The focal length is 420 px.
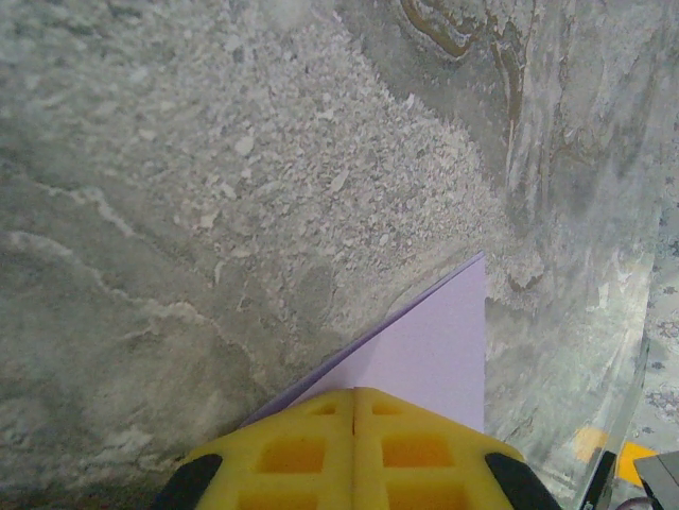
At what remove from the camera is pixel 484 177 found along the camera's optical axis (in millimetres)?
131

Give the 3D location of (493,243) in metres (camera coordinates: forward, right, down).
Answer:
(0.144, 0.052, -0.004)

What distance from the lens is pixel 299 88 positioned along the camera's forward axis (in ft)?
0.242

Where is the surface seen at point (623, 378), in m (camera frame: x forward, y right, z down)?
(0.435, 0.294, 0.130)

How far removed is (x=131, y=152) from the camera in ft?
0.182

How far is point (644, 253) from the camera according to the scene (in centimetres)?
40.5

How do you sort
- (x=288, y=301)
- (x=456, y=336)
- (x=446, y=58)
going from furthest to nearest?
(x=456, y=336) > (x=446, y=58) > (x=288, y=301)

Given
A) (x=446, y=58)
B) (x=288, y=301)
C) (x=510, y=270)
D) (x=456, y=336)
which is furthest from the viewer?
(x=510, y=270)

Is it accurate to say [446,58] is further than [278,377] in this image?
Yes

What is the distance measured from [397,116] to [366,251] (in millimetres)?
32

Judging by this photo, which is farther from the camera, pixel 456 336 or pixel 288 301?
pixel 456 336

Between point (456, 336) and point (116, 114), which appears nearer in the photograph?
point (116, 114)

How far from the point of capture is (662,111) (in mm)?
353

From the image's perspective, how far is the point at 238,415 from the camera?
75mm

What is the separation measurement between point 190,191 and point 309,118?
0.027m

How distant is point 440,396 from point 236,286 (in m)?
0.089

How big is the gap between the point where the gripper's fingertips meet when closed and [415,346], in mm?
31

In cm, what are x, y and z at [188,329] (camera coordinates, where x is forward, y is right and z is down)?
(6.6, -2.5, 1.2)

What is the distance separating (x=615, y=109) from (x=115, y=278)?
0.905 feet

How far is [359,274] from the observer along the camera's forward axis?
9.4 centimetres

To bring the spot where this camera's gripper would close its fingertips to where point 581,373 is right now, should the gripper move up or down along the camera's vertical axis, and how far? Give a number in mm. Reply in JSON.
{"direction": "down", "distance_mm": 46}

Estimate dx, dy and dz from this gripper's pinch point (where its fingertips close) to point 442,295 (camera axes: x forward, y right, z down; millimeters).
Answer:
(30, 28, -23)

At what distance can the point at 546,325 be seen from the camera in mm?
205

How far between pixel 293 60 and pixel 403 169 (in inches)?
1.52

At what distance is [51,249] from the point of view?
0.051 meters

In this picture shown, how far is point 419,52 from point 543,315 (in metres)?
0.148

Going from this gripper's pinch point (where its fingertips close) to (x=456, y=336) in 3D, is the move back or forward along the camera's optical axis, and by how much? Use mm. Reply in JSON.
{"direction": "forward", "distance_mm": 41}
